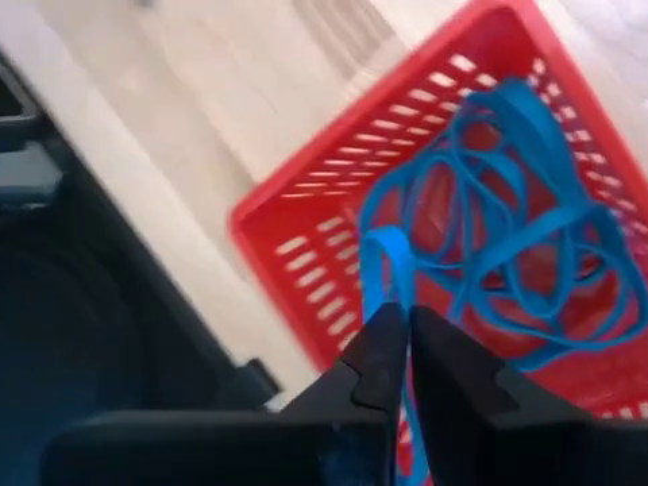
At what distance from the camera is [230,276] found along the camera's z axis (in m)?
0.24

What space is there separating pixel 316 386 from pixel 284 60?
159 mm

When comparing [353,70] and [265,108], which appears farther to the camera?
[265,108]

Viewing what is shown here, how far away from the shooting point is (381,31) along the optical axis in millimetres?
164

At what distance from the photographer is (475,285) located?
0.519ft

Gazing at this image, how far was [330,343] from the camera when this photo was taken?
160 mm

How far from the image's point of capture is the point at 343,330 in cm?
16.7

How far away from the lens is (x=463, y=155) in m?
0.15

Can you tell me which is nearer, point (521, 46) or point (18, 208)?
point (521, 46)

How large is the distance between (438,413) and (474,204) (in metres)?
0.10

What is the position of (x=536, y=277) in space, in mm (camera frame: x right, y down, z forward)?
(79, 13, 155)

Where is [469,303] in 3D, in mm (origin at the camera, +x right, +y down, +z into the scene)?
(57, 23, 166)

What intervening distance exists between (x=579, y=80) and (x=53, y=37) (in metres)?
0.27

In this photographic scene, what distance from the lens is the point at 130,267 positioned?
0.28 metres

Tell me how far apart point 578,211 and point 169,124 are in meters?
0.19

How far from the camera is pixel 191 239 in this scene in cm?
24.8

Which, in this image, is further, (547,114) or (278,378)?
(278,378)
